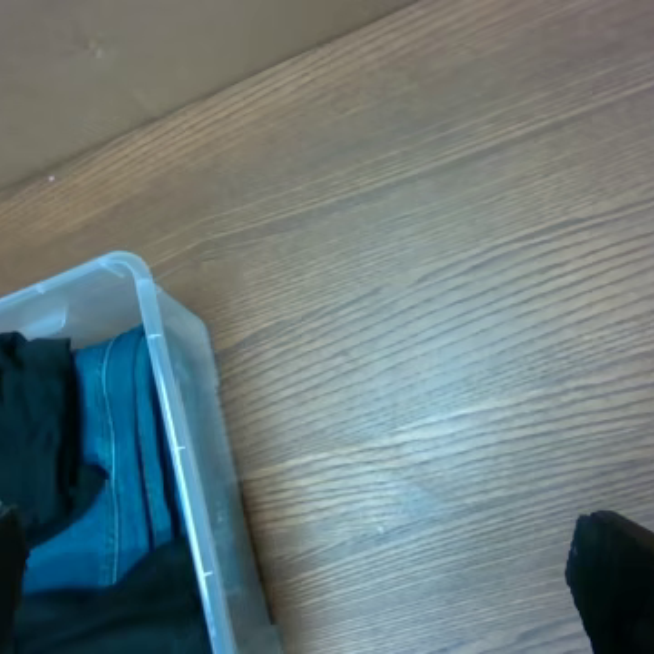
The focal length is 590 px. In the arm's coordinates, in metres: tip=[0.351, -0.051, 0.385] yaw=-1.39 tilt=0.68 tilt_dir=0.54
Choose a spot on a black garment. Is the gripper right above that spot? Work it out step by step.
Black garment: at (4, 402)
Spot straight below the gripper: (434, 464)
Offset right in the picture ≈ -0.320 m
Offset up in the picture ≈ 0.045 m
Picture right, in the arm's axes = (cos(yaw), sin(yaw)) = (cos(-1.39), sin(-1.39)) = (0.180, -0.984)
Picture up, in the arm's axes = (-sin(yaw), cos(yaw)) = (0.984, 0.180)
Move = offset right · picture right + offset up · picture up = -0.320 · (0.180, -0.984) + 0.045 · (0.984, 0.180) = (-0.013, 0.323) m
Goal = tip + move = (0.351, -0.051) + (-0.013, 0.323) = (0.338, 0.272) m
Length of the move = √((-0.013)² + 0.323²) = 0.323 m
Lined up (within 0.02 m)? 0.323 ≥ 0.02, so no
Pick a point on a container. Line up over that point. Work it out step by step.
Container: at (102, 298)
Spot straight below the gripper: (434, 464)
Offset right in the picture ≈ -0.247 m
Offset up in the picture ≈ 0.128 m
Picture right, in the arm's axes = (cos(yaw), sin(yaw)) = (cos(-1.39), sin(-1.39)) = (0.180, -0.984)
Picture up, in the arm's axes = (-sin(yaw), cos(yaw)) = (0.984, 0.180)
Move = offset right · picture right + offset up · picture up = -0.247 · (0.180, -0.984) + 0.128 · (0.984, 0.180) = (0.081, 0.266) m
Goal = tip + move = (0.351, -0.051) + (0.081, 0.266) = (0.432, 0.215) m
Length of the move = √(0.081² + 0.266²) = 0.278 m
Lined up already (within 0.02 m)? 0.278 ≥ 0.02, so no
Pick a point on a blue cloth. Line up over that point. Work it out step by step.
Blue cloth: at (129, 524)
Spot straight below the gripper: (434, 464)
Offset right in the picture ≈ -0.230 m
Offset up in the picture ≈ -0.047 m
Picture right, in the arm's axes = (cos(yaw), sin(yaw)) = (cos(-1.39), sin(-1.39)) = (0.180, -0.984)
Picture up, in the arm's axes = (-sin(yaw), cos(yaw)) = (0.984, 0.180)
Move = offset right · picture right + offset up · picture up = -0.230 · (0.180, -0.984) + (-0.047) · (0.984, 0.180) = (-0.088, 0.218) m
Goal = tip + move = (0.351, -0.051) + (-0.088, 0.218) = (0.263, 0.167) m
Length of the move = √((-0.088)² + 0.218²) = 0.235 m
Lined up already (within 0.02 m)? 0.235 ≥ 0.02, so no
